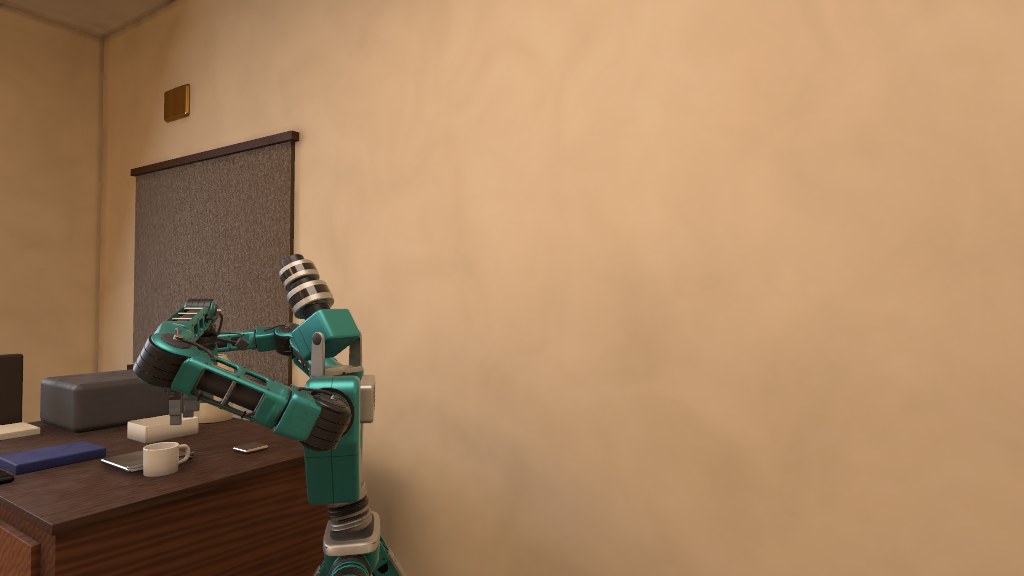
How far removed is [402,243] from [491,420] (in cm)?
76.5

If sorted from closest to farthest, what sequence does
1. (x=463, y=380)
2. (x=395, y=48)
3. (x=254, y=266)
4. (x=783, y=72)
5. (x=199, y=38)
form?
(x=783, y=72), (x=463, y=380), (x=395, y=48), (x=254, y=266), (x=199, y=38)

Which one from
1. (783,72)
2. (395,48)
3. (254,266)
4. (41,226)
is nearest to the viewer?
(783,72)

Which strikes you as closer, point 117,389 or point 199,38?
point 117,389

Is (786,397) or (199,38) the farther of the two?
(199,38)

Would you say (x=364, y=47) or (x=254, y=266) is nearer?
(x=364, y=47)

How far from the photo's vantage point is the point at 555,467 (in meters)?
1.816

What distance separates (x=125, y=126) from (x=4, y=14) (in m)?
0.811

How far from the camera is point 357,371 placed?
1388mm

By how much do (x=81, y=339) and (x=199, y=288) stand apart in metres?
1.252

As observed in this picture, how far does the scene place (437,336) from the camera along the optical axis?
2.089m

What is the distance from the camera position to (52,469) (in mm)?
1621

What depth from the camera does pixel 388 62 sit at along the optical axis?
7.380 ft

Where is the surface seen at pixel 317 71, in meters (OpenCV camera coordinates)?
(-0.859, -0.956, 2.482)

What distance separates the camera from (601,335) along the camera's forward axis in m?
1.738

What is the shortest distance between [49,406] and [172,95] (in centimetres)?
180.4

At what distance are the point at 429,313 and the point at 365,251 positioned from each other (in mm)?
424

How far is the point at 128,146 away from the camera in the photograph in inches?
134.42

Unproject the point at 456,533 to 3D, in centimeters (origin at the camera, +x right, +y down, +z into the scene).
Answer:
(-20.0, 88.5, 202.6)

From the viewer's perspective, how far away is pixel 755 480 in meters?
1.495

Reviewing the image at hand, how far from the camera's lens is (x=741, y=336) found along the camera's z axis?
4.987 feet

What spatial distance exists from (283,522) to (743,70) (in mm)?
1882

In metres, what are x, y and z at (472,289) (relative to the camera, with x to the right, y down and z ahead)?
(-0.141, 0.005, 2.007)
